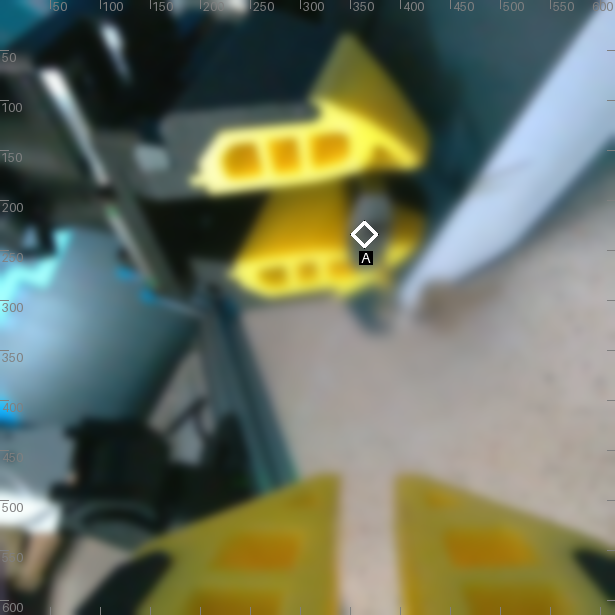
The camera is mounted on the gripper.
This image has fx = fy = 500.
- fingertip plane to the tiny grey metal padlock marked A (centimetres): 7.1
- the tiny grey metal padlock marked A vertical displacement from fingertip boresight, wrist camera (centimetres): 2.8 up
